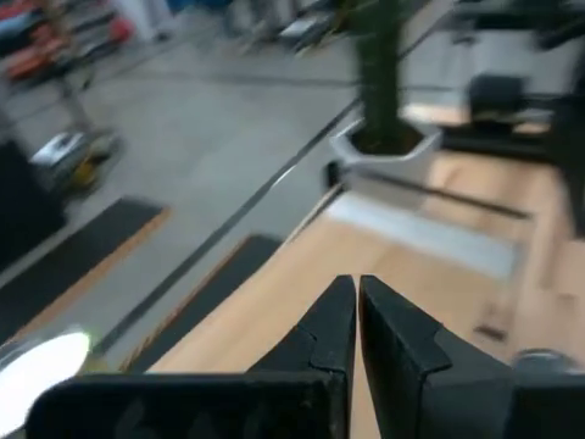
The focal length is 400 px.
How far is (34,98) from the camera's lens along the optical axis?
12.864 ft

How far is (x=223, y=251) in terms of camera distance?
6.625 feet

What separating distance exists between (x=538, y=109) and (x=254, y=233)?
184.0cm

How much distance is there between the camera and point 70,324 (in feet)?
6.075

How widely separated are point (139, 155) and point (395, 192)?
3.064 m

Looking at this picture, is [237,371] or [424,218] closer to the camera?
[237,371]

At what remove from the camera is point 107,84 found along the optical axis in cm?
481.1

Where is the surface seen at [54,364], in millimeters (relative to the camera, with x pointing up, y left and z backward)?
(-80, 132, -227)

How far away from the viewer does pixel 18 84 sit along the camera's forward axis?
3.841 m

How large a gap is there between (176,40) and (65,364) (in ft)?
20.640

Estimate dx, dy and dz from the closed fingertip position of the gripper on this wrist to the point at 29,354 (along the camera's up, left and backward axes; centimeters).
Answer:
(-5.9, 17.1, -13.2)

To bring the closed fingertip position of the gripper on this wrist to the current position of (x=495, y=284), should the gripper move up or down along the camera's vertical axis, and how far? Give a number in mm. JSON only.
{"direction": "down", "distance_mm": 33}

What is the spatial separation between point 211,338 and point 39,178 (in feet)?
8.172

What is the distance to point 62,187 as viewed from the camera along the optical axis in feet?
9.346

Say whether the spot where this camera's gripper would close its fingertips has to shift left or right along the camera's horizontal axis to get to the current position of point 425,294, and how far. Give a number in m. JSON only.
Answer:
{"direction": "right", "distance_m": 0.094}

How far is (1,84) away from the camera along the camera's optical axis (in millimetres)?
3872

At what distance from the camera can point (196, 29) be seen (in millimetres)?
5858

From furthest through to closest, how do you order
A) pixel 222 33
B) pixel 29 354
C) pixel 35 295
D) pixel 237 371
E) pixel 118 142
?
pixel 222 33
pixel 118 142
pixel 35 295
pixel 237 371
pixel 29 354

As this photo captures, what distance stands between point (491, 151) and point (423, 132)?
0.230m

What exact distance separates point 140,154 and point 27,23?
1.075 metres

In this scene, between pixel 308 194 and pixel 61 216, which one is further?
pixel 61 216

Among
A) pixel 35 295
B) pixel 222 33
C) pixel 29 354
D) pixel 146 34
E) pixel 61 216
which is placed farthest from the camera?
pixel 146 34

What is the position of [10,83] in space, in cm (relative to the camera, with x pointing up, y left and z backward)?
(127.0, 262.8, -386.8)

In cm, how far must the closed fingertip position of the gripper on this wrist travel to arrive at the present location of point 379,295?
1.9

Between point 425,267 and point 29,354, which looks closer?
point 29,354

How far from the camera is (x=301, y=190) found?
228.9cm

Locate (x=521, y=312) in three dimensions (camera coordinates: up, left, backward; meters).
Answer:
(-0.110, -0.269, -0.443)
